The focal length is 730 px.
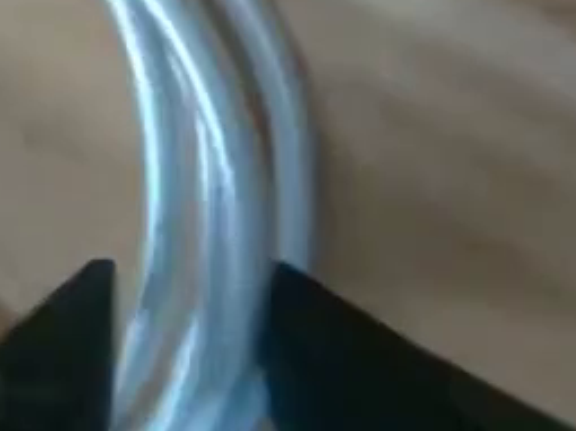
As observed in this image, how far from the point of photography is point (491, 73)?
11.1cm

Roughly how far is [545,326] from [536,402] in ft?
0.035

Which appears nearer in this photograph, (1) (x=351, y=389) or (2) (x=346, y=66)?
(1) (x=351, y=389)

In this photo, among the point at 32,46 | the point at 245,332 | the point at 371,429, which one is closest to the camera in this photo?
the point at 371,429

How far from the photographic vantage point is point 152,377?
0.118m

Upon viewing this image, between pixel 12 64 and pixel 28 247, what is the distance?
0.116 feet

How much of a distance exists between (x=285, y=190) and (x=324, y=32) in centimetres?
2.6

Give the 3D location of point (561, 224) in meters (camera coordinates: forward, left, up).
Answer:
(0.109, -0.036, -0.001)

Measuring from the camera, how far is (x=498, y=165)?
0.364ft

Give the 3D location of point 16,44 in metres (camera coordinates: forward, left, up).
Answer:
(0.131, 0.051, 0.033)

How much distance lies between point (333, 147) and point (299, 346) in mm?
38

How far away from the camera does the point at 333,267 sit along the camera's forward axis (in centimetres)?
11.7

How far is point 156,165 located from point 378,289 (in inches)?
1.54

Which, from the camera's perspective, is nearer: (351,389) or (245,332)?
(351,389)

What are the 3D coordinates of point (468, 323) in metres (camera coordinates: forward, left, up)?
(0.112, -0.025, -0.015)

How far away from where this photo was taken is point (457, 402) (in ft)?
0.231

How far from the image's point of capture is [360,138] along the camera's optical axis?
116mm

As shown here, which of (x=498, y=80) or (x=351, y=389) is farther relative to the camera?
(x=498, y=80)

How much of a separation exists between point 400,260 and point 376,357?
0.122 feet

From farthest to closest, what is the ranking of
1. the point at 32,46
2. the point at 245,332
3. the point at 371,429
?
the point at 32,46 > the point at 245,332 > the point at 371,429

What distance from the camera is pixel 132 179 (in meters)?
0.126

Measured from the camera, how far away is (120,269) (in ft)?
0.415

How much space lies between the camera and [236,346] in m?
0.110
